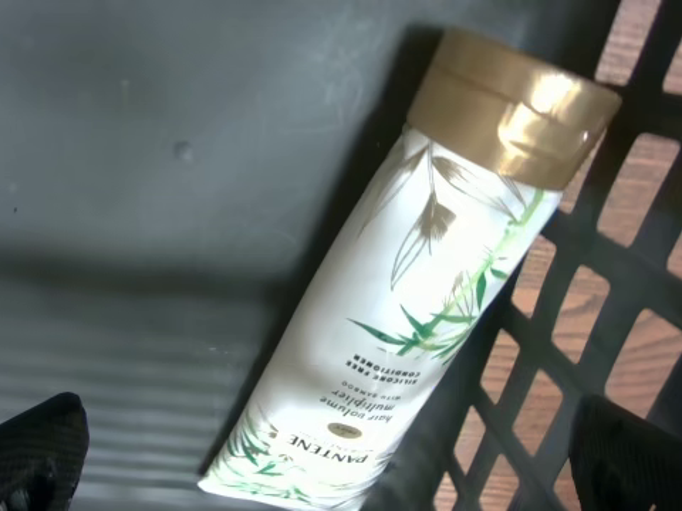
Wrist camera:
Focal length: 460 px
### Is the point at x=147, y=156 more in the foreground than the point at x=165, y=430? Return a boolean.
true

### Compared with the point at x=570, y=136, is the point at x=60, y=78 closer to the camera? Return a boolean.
false

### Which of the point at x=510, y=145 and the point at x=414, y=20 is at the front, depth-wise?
the point at x=510, y=145

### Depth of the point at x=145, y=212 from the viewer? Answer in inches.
6.2 in

